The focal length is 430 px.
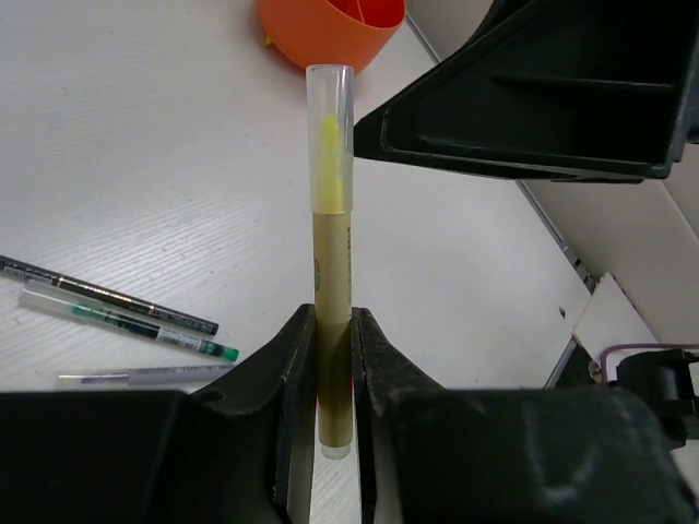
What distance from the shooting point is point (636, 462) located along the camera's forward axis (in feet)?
0.098

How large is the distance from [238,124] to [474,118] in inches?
12.74

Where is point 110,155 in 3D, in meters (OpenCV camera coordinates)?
(-0.185, -0.086, 0.324)

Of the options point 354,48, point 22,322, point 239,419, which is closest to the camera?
point 239,419

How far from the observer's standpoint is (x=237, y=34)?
442mm

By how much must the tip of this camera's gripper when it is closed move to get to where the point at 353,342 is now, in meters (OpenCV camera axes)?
(0.006, 0.003, -0.041)

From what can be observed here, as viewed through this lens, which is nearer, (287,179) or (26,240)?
(26,240)

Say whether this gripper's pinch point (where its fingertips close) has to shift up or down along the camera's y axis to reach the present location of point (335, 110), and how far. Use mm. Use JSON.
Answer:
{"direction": "up", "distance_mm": 56}

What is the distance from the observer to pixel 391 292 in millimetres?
428

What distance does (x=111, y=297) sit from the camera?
28.2 centimetres

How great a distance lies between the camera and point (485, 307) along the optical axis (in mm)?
500

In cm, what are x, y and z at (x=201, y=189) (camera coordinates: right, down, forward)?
(-12.6, -6.6, 35.5)

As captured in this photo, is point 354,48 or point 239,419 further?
point 354,48

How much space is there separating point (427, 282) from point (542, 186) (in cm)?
35.7

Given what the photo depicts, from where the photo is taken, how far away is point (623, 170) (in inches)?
4.81

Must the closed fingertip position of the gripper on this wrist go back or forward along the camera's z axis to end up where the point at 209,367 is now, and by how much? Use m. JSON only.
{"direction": "forward", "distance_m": 0.149}

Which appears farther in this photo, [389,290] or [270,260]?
[389,290]

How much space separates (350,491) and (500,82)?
0.309 metres

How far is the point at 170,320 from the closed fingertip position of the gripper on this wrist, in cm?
19.3

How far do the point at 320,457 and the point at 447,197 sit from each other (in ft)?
1.142

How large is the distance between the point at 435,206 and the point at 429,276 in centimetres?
10.0

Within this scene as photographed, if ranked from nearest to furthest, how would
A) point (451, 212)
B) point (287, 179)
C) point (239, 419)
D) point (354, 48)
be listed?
point (239, 419)
point (287, 179)
point (354, 48)
point (451, 212)

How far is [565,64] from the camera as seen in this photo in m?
0.124

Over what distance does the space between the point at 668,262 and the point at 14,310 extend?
773mm

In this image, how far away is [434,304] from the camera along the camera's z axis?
455 mm

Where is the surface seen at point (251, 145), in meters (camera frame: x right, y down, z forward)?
(-0.094, -0.115, 0.400)

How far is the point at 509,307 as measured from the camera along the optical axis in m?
0.525
